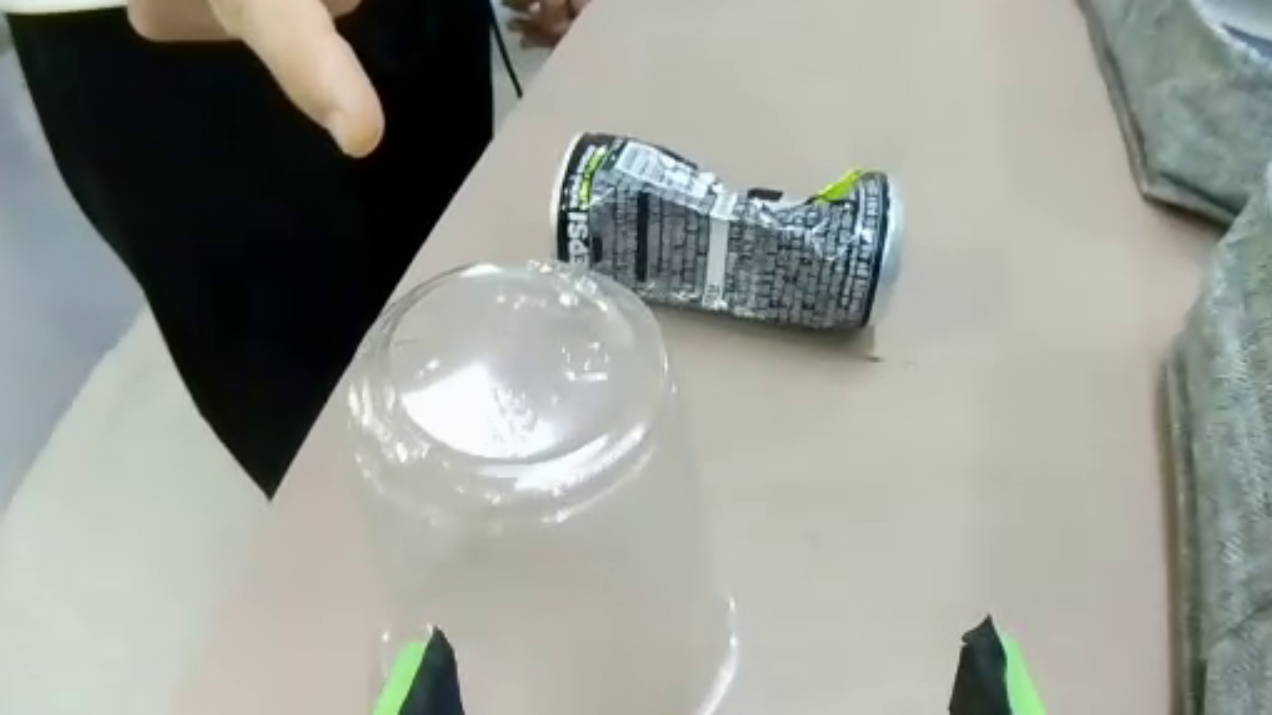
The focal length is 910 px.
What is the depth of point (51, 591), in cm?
120.2
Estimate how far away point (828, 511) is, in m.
0.26
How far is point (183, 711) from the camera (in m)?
0.22
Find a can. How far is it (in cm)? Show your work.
Position in the image: (643, 216)
Endpoints: (554, 210), (898, 257)
Apparent span = sqrt((898 - 554)**2 + (257 - 210)**2) = 347 px
Real span ~ 10.9 cm
Distance = focal length * real span / apparent span = 910 * 10.9 / 347 = 28.6 cm
